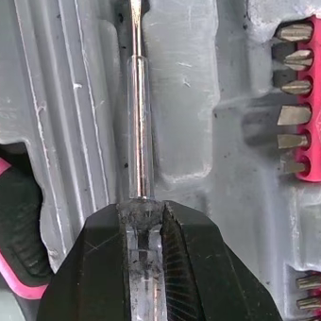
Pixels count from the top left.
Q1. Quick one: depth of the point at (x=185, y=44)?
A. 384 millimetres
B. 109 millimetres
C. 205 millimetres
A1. B

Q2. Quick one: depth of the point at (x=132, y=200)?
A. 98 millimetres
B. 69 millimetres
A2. A

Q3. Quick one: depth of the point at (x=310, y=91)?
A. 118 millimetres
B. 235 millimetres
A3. A

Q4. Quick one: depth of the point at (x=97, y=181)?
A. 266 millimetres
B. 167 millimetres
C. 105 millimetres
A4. C

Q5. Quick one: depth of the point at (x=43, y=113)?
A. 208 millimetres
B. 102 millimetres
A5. B

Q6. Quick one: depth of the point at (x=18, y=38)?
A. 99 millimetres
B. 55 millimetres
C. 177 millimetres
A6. A

